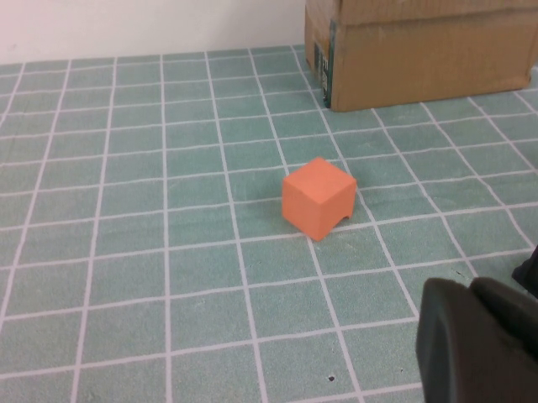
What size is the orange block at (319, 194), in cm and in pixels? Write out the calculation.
True size ≈ 4.8 cm
Edge pixels: (296, 226), (338, 169)
Size in the image = √((338 - 296)² + (226 - 169)²) = 71 px
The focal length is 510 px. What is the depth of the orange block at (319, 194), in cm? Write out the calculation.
Depth = focal length · true size / size in the image = 510 · 4.8 / 71 = 34.5 cm
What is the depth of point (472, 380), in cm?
6.8
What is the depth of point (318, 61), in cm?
49.2
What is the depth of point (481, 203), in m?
0.37
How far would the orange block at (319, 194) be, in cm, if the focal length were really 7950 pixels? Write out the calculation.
Depth = focal length · true size / size in the image = 7950 · 4.8 / 71 = 537.5 cm
